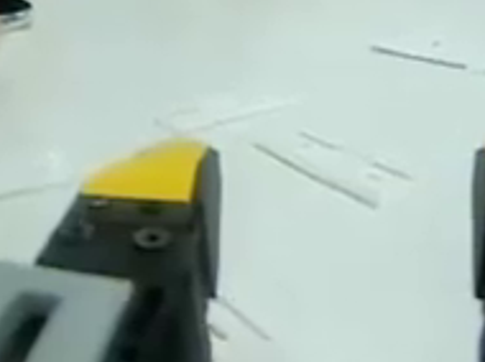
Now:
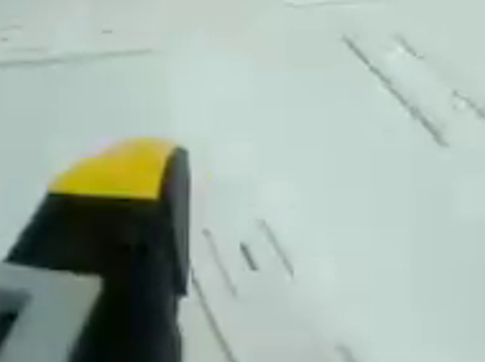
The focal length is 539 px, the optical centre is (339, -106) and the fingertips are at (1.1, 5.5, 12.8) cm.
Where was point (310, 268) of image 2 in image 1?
[282, 331]
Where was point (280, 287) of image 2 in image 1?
[258, 350]
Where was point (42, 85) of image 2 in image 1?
out of view
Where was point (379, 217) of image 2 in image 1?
[333, 277]
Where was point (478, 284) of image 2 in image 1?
[443, 310]
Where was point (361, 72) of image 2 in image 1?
[278, 168]
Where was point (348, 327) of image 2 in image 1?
out of view
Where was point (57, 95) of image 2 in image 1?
out of view
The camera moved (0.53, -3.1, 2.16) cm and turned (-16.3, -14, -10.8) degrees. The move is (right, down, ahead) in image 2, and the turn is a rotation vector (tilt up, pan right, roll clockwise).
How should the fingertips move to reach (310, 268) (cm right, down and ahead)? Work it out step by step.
Match in image 1: (282, 331)
Lens distortion: too large to triangulate
Depth by eye ≈ 16.0 cm
Right of the camera ≈ -1.1 cm
Down from the camera ≈ 13.6 cm
From the fingertips = (right, down, depth) − fingertips = (-1.1, 13.6, 16.0) − (1.1, 5.5, 12.8) = (-2.2, 8.1, 3.2) cm
Between the fingers? no
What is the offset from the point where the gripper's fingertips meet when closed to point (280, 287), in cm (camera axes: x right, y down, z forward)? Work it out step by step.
Match in image 1: (258, 350)
Lens distortion: too large to triangulate
Depth by eye ≈ 15.0 cm
Right of the camera ≈ -2.0 cm
Down from the camera ≈ 13.7 cm
From the fingertips = (right, down, depth) − fingertips = (-2.0, 13.7, 15.0) − (1.1, 5.5, 12.8) = (-3.1, 8.2, 2.2) cm
Between the fingers? no
